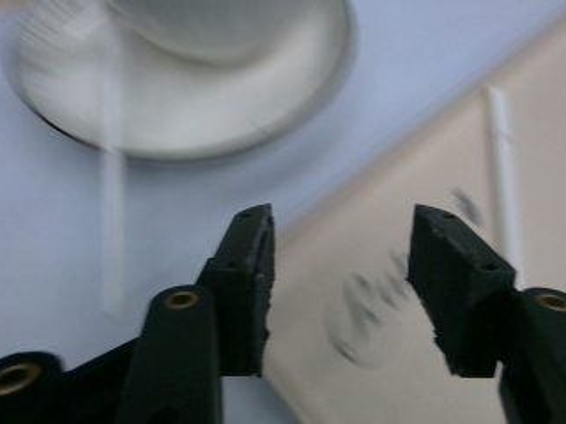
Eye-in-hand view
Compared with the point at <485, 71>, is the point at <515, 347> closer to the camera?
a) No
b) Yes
b) Yes
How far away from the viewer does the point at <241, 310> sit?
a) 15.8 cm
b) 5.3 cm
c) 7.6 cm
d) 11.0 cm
c) 7.6 cm
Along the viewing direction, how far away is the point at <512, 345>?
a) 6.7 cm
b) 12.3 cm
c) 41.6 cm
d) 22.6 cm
a) 6.7 cm
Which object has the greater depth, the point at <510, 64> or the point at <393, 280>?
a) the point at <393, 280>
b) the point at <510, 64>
b) the point at <510, 64>
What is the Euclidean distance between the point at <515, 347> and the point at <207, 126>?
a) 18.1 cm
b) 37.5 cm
a) 18.1 cm
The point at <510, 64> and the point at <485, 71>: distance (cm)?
1.6 cm
